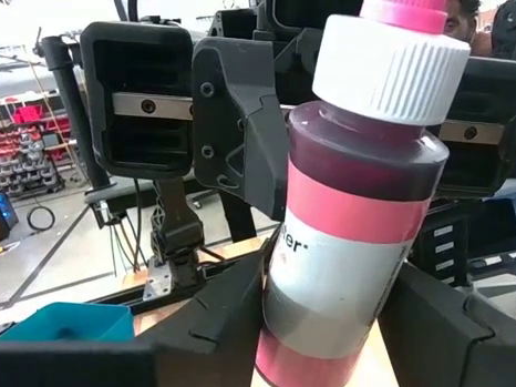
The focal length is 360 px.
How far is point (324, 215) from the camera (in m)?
0.074
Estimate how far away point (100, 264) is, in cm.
293.6
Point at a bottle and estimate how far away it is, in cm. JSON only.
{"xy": [367, 155], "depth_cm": 6.6}
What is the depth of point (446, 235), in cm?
76.9
